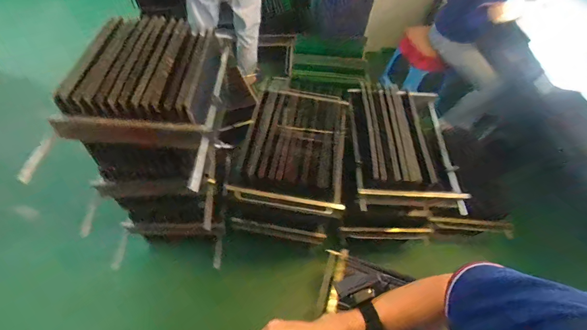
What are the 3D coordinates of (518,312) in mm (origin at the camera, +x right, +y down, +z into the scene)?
(253, 166, 341)

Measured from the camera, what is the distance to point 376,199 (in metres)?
1.25

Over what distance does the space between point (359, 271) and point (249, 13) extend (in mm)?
1474

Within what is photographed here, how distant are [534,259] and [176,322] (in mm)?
1715

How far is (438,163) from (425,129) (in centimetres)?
18.2

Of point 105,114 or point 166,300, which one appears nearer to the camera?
point 105,114

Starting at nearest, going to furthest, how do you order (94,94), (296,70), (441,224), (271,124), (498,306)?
1. (498,306)
2. (94,94)
3. (271,124)
4. (441,224)
5. (296,70)

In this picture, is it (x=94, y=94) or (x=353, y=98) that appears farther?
(x=353, y=98)

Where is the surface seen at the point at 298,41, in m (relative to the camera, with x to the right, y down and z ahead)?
(0.037, -0.858, 2.095)

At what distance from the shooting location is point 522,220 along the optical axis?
1232 mm

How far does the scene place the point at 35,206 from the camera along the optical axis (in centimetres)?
164.3

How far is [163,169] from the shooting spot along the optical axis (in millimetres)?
1033

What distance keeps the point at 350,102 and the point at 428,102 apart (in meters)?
0.46

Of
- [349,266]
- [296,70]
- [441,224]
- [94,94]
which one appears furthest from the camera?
[296,70]

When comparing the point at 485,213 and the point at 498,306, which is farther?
the point at 485,213

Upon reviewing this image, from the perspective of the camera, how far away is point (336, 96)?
1430mm

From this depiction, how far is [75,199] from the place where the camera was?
1.69m

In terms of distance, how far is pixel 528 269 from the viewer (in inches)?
53.36

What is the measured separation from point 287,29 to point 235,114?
3.554ft

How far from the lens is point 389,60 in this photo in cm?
221.5

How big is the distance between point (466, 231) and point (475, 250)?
4.85 inches

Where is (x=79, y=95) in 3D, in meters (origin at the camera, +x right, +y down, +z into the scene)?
(-0.535, -0.174, 0.757)

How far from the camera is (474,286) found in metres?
0.36
